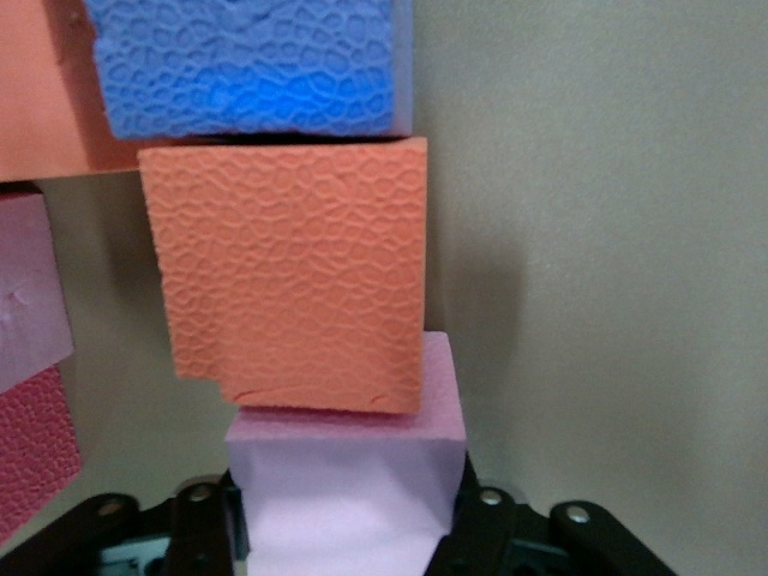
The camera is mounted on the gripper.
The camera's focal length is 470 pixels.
Camera distance of the orange block at <289, 246>? Reply in plain English.
Close to 3.8 in.
What's the actual width across the orange block at <289, 246>? Reply in plain English.
That'd be about 2.3 in.
Can you estimate how far the light blue block at <187, 66> is from the pale pink block at <351, 492>? Reply in plain English.
It's about 4.1 in.
Range to the light blue block at <187, 66>? Reply in plain English.
Roughly 3.4 in.
